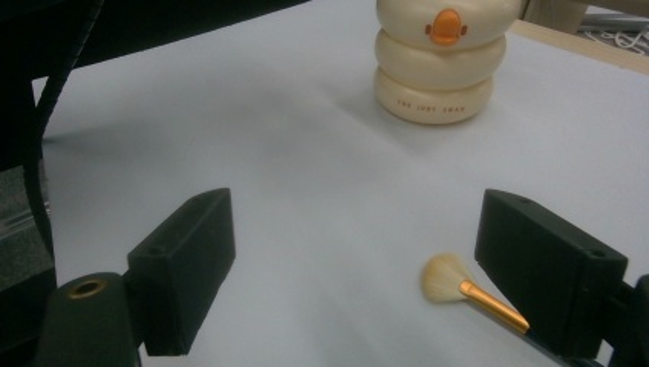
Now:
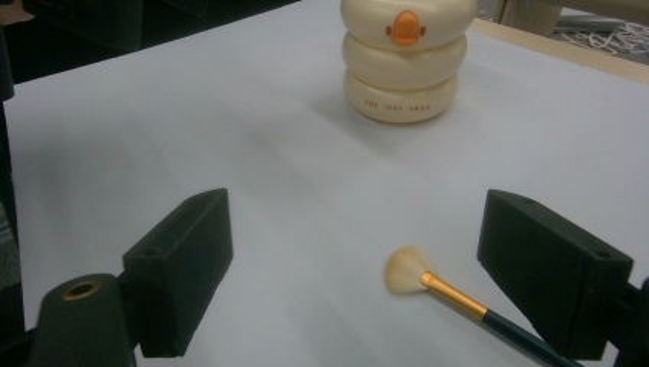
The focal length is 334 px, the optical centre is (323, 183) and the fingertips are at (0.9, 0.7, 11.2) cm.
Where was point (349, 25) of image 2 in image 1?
[385, 21]
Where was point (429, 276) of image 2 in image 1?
[468, 285]
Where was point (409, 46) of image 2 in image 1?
[448, 46]
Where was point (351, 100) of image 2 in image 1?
[382, 99]
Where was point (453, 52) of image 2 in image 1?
[492, 53]
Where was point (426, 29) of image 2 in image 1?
[467, 29]
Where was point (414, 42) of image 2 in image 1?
[453, 41]
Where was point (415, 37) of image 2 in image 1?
[456, 37]
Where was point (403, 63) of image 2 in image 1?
[440, 63]
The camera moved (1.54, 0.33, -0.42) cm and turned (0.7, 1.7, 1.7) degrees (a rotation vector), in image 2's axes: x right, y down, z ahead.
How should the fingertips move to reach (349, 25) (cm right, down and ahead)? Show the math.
In image 1: (385, 21)
Lens distortion: small
Corrected for the turn = (385, 21) rotated by (-0.7, -1.7, -1.7) degrees = (370, 25)
Shift in x = 370 - 349 = 21 px
Pixels from centre = 370 - 323 = 47 px
Depth = (focal length * move right - pixels from centre * move ahead) / shift = (334 * 1.54 - 47 * (-0.42)) / 21 = (514.36 - (-19.74)) / 21 = 534.1 / 21 = 25.4 cm
Right of the camera = (x - centre x) * depth / focal length = (349 - 323) * 25.4 / 334 = 2.0 cm
Down from the camera = (y - centre y) * depth / focal length = (25 - 183) * 25.4 / 334 = -12.0 cm
Offset = (right, down, depth) - fingertips = (2.0, -12.0, 25.4) - (0.9, 0.7, 11.2) = (1.1, -12.7, 14.2) cm
Between the fingers? no
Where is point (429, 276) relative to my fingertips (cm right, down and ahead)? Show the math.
In image 1: (468, 285)
Lens distortion: small
Corrected for the turn = (468, 285) rotated by (-0.7, -1.7, -1.7) degrees = (460, 284)
Shift in x = 460 - 429 = 31 px
Pixels from centre = 460 - 323 = 137 px
Depth = (focal length * move right - pixels from centre * move ahead) / shift = (334 * 1.54 - 137 * (-0.42)) / 31 = (514.36 - (-57.54)) / 31 = 571.9 / 31 = 18.4 cm
Right of the camera = (x - centre x) * depth / focal length = (429 - 323) * 18.4 / 334 = 5.8 cm
Down from the camera = (y - centre y) * depth / focal length = (276 - 183) * 18.4 / 334 = 5.1 cm
Offset = (right, down, depth) - fingertips = (5.8, 5.1, 18.4) - (0.9, 0.7, 11.2) = (4.9, 4.4, 7.2) cm
Between the fingers? no
